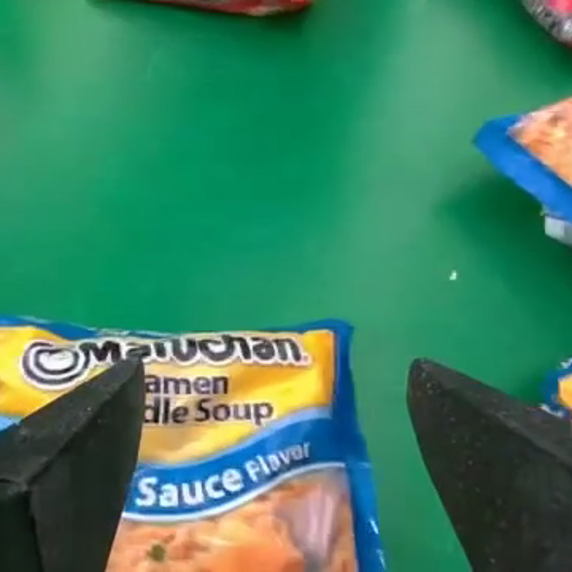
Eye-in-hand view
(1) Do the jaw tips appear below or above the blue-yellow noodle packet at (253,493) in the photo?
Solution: above
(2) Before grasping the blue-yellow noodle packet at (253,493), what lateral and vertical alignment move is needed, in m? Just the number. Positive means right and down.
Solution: (-0.004, +0.057)
